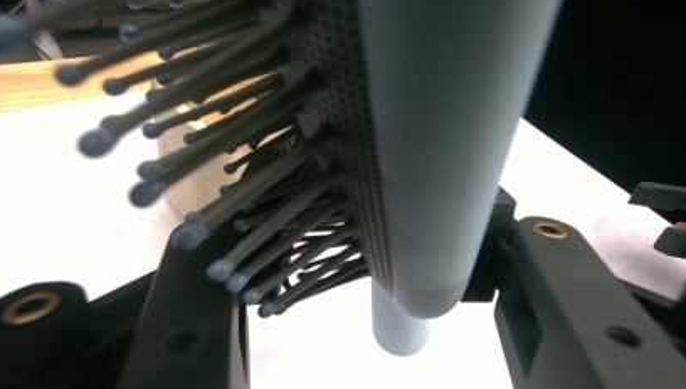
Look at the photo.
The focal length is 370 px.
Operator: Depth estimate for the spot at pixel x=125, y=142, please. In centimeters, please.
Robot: about 30.5 cm
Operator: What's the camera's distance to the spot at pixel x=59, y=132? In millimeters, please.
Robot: about 292 mm
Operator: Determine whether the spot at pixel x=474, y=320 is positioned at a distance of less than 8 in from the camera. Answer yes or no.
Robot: no
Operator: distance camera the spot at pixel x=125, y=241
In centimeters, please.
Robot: about 24.8 cm
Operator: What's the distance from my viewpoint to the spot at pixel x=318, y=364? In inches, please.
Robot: about 9.1 in
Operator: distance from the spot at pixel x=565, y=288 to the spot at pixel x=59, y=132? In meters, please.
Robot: about 0.360 m
